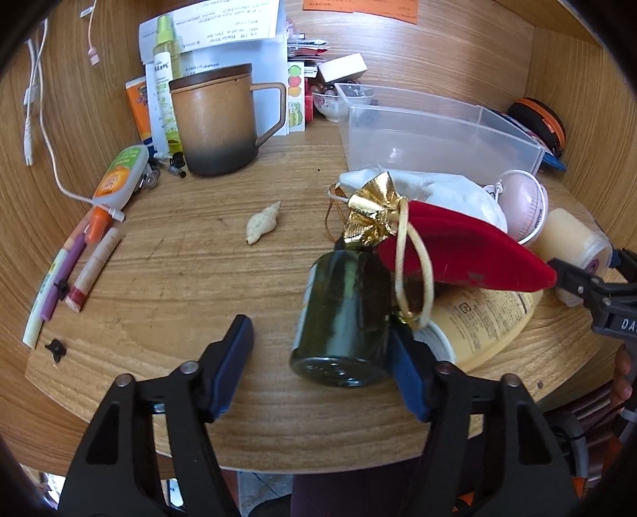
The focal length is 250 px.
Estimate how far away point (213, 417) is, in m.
0.060
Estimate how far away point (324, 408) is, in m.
0.098
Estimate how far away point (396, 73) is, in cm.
35.0
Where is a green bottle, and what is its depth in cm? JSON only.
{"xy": [339, 347], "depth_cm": 8.0}
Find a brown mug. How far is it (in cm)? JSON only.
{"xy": [213, 103], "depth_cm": 17.7}
